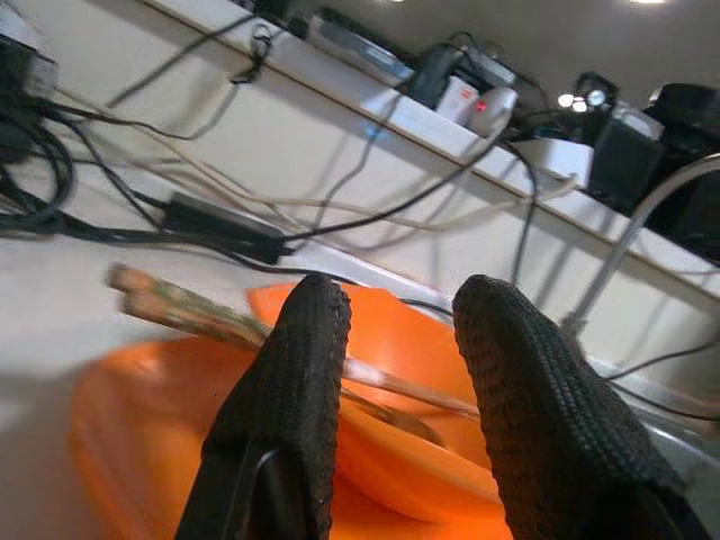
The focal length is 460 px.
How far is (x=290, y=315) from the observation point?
3.22 inches

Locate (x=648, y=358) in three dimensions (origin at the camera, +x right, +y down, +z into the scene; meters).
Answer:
(0.478, 0.143, 0.747)

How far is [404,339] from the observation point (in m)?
0.315

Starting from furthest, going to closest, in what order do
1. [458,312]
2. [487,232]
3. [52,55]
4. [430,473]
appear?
[487,232]
[52,55]
[430,473]
[458,312]

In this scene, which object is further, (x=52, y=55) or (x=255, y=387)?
(x=52, y=55)

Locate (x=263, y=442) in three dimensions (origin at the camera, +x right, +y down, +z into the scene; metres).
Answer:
(-0.013, 0.022, 0.059)

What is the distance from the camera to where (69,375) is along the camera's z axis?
218 millimetres

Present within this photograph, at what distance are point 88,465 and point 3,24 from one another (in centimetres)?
45.7

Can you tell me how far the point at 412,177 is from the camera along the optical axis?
59.1 centimetres

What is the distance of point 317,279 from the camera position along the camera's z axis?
9.7cm

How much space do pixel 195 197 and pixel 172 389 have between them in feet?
1.263

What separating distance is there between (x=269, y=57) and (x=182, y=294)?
422 mm

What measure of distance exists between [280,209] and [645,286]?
57.4cm

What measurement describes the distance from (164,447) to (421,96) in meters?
0.545

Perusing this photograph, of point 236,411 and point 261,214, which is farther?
point 261,214

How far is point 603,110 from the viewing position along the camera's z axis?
2.484 feet

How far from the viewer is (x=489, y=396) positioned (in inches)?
3.07

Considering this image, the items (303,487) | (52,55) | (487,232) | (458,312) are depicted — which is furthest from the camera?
(487,232)

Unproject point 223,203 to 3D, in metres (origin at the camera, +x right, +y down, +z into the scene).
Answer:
(-0.167, -0.083, 0.544)

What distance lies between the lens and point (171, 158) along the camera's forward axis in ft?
1.709

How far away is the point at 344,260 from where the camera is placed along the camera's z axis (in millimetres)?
599

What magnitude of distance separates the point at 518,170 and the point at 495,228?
89 mm

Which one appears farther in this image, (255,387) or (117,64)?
(117,64)
